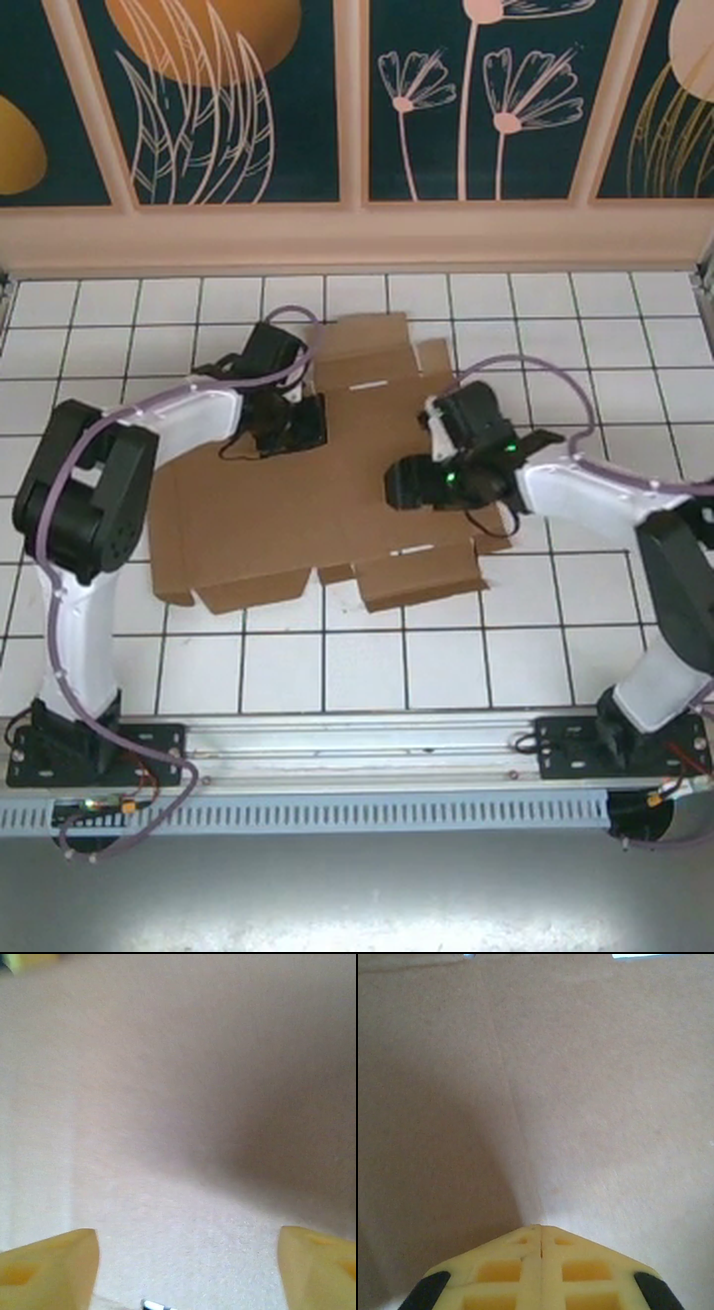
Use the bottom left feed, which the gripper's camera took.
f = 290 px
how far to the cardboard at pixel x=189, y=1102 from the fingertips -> 0.07 metres.
